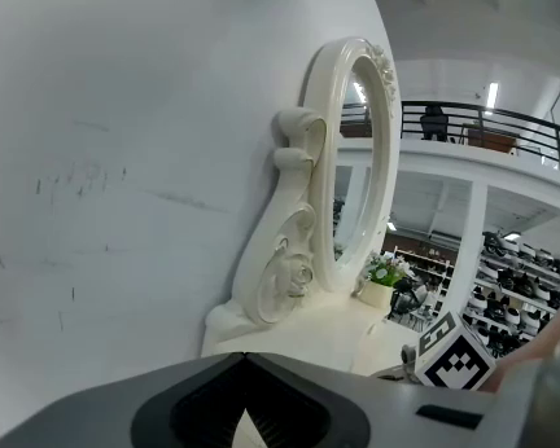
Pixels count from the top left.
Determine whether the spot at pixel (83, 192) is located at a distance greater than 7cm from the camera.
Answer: yes
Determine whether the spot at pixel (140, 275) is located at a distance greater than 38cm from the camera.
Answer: no
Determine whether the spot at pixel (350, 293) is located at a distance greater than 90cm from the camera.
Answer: no
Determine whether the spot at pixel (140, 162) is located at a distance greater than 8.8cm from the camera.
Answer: yes
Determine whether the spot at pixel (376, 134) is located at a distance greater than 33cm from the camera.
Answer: yes
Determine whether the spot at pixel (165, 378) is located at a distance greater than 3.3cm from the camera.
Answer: yes
